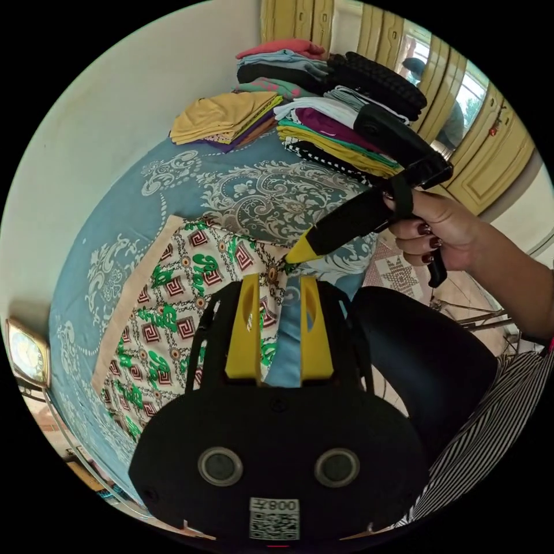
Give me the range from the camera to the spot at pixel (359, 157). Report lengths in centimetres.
The depth is 41.0 cm.

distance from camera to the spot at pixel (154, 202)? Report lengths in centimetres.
48.0 cm, roughly.

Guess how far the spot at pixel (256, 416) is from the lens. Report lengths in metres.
It's roughly 0.043 m from the lens.

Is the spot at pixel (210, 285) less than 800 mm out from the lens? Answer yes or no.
Yes.

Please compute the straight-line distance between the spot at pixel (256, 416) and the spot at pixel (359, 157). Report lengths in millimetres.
The distance is about 656 mm.

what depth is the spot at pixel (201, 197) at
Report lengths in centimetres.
Estimated at 47.4 cm.

